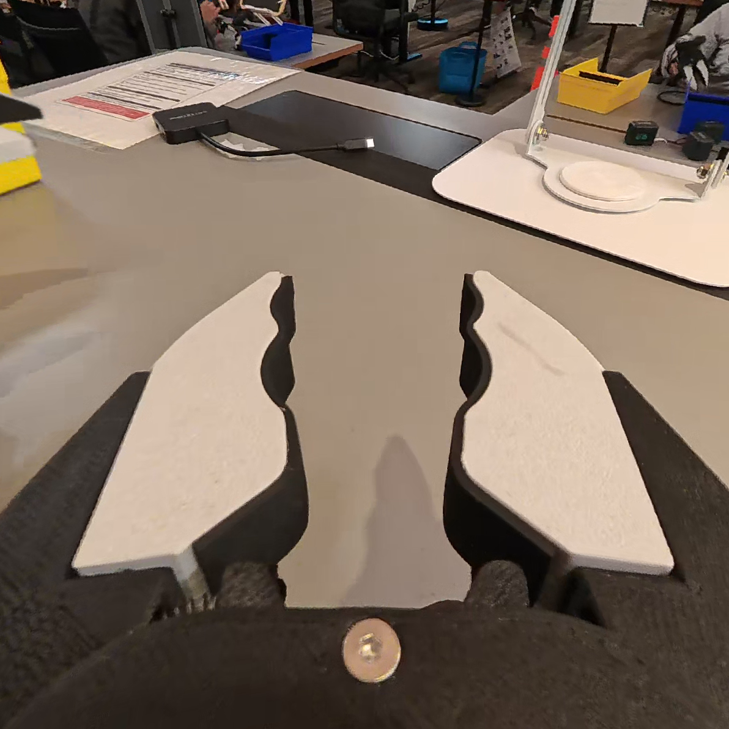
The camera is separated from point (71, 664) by 6 cm.
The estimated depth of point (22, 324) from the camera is 28 cm.
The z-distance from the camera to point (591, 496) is 7 cm.
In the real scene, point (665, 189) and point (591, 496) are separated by 37 cm, point to point.
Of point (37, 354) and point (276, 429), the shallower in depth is point (276, 429).
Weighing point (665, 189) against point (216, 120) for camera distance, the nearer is point (665, 189).
